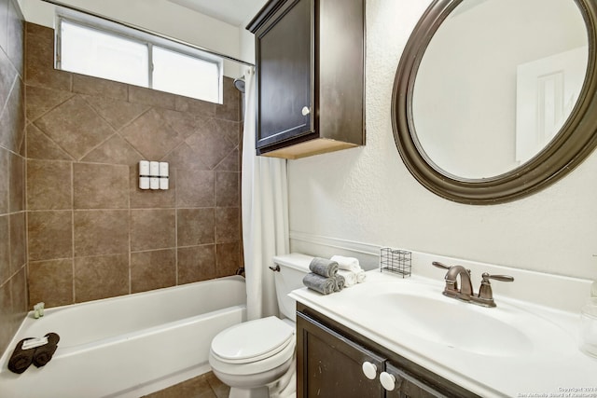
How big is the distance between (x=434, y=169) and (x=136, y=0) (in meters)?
2.58

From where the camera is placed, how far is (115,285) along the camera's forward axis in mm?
1963

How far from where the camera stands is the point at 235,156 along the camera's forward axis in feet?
8.28

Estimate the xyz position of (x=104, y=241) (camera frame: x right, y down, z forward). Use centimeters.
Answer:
(-148, 33, 193)

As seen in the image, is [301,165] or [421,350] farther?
[301,165]

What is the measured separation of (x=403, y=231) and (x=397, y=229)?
0.03 meters

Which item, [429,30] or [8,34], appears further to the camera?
[8,34]

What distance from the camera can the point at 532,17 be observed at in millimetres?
847

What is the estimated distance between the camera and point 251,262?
1.82m

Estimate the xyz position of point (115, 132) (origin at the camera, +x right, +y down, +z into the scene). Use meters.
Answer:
(-1.42, -0.51, 1.95)

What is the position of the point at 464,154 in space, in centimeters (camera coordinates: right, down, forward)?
(66, -18, 100)

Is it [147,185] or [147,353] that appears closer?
[147,353]

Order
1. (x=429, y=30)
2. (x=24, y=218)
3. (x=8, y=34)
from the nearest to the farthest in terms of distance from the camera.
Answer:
1. (x=429, y=30)
2. (x=8, y=34)
3. (x=24, y=218)

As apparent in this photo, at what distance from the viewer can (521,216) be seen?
853 mm

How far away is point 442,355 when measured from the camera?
1.83ft

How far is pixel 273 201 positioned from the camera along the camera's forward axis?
1.89 meters

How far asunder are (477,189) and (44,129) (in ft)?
8.42

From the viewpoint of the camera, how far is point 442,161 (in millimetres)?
1052

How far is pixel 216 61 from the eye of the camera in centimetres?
251

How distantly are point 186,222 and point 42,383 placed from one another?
1262 mm

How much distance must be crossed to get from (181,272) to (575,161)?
250 centimetres

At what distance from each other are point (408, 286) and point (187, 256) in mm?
1923

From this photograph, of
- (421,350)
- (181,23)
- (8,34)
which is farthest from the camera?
(181,23)
